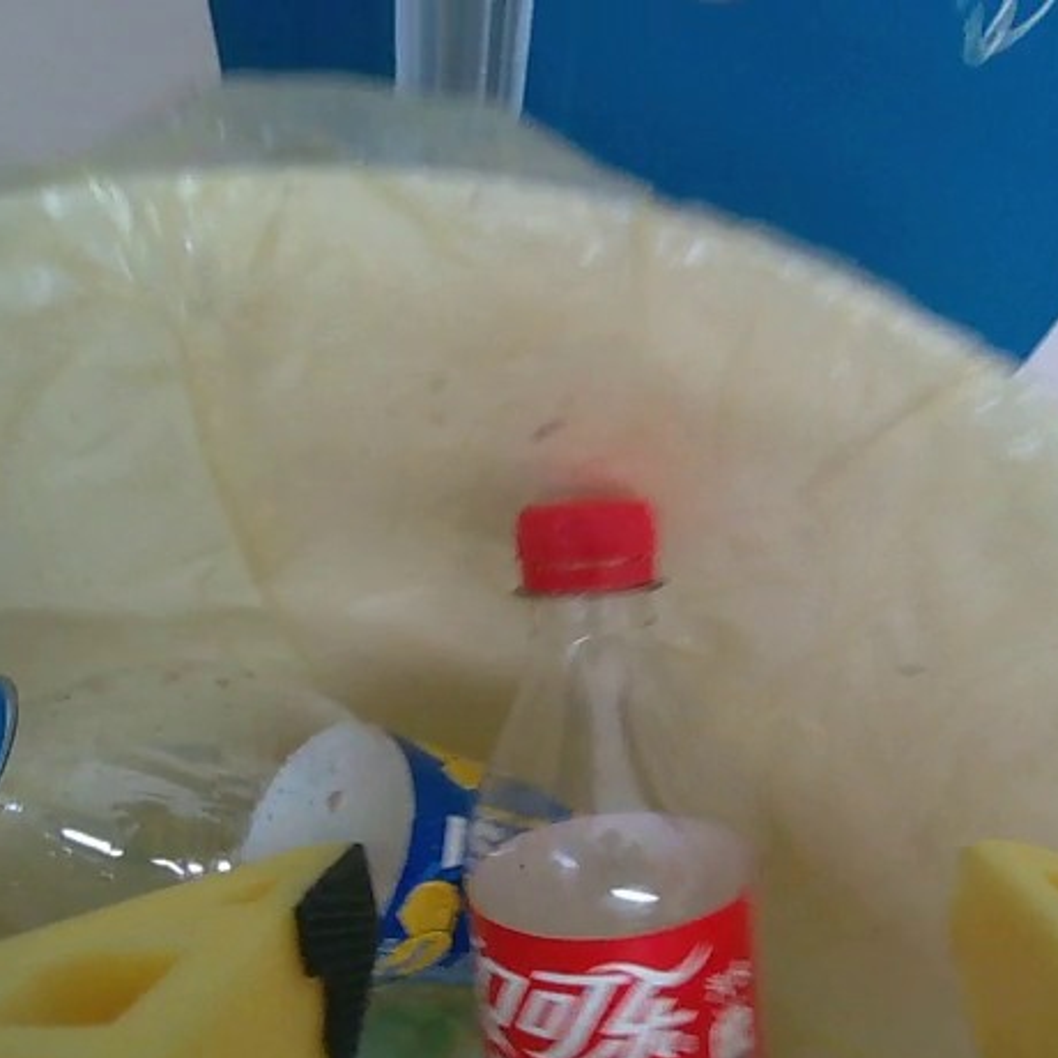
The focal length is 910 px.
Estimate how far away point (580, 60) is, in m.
0.370
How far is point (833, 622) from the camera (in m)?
0.193
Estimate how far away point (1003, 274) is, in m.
0.374
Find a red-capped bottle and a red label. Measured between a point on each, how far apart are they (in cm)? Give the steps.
Red-capped bottle: at (610, 898), depth ≈ 17.3 cm
Red label: at (647, 1017), depth ≈ 16.8 cm
Gap in the image plane ≈ 2.2 cm
Depth gap = 17.3 - 16.8 = 0.5 cm
Total distance = sqrt(gap in the image plane^2 + depth gap^2) = sqrt(2.2^2 + 0.5^2) = 2.3 cm
